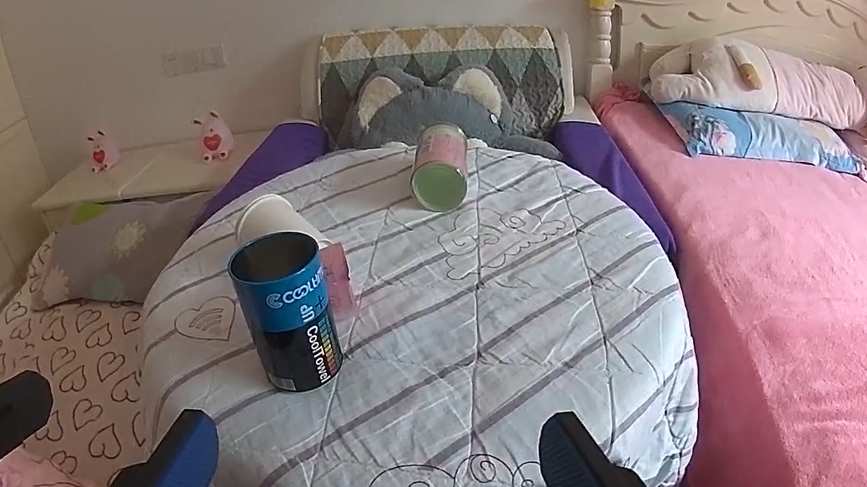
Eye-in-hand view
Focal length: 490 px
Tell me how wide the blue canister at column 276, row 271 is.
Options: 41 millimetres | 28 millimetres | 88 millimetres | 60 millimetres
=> 60 millimetres
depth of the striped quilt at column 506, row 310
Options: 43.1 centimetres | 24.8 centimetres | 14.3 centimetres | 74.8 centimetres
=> 43.1 centimetres
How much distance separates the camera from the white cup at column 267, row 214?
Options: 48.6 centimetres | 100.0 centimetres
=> 48.6 centimetres
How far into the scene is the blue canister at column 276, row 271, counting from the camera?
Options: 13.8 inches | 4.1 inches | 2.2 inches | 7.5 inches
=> 13.8 inches
